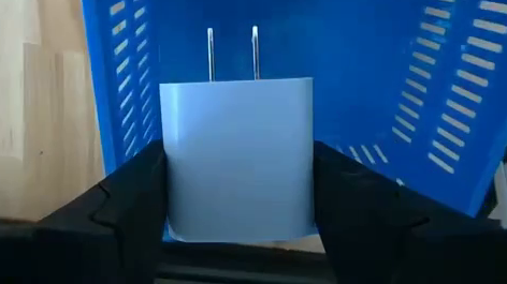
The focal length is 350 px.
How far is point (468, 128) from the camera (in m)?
0.149
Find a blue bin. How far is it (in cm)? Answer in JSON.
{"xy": [461, 60], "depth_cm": 15.4}
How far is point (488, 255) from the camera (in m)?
0.044
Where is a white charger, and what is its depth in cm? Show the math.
Position in the image: (236, 157)
Endpoints: (162, 136), (312, 134)
Size in the image = √((312 - 162)² + (136 - 134)²) = 150 px
True size ≈ 4.1 cm
Distance = focal length · true size / size in the image = 350 · 4.1 / 150 = 9.6 cm
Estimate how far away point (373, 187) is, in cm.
7.3
